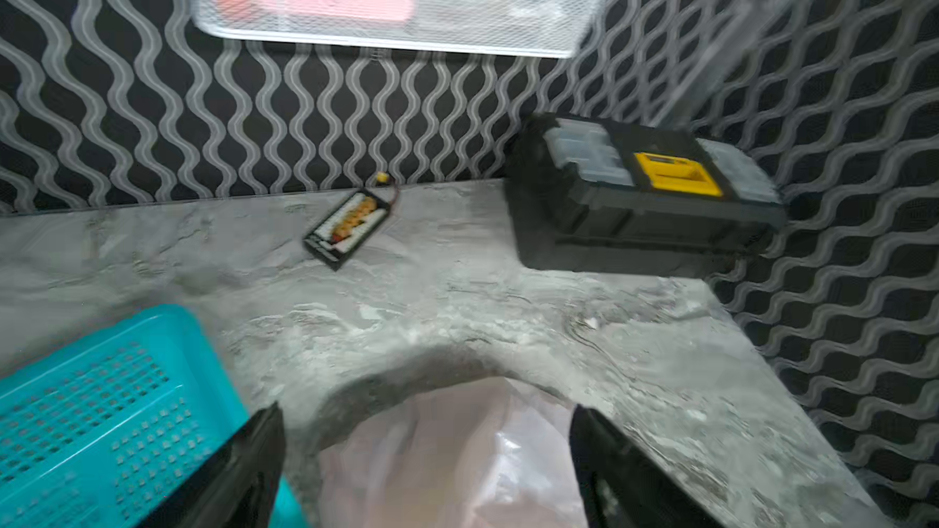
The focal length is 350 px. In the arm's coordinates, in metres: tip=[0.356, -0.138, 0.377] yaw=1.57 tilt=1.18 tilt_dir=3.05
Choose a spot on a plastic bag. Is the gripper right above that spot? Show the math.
Plastic bag: pixel (501, 496)
Where the gripper would land: (351, 519)
Gap right in the picture: about 0.101 m
Gap up in the picture: about 0.006 m
Picture right, in the arm's axes = (cos(yaw), sin(yaw)) = (cos(1.57), sin(1.57)) = (0.001, 1.000)
Picture up, in the arm's axes = (-sin(yaw), cos(yaw)) = (-1.000, 0.001)
Move = gap right * picture right + gap up * picture up = 0.101 * (0.001, 1.000) + 0.006 * (-1.000, 0.001) = (-0.006, 0.101) m
Goal = tip + move = (0.356, -0.138) + (-0.006, 0.101) = (0.350, -0.037) m
Length of the move = sqrt((-0.006)^2 + 0.101^2) = 0.101 m
Lined up (within 0.02 m)? 0.101 >= 0.02, so no
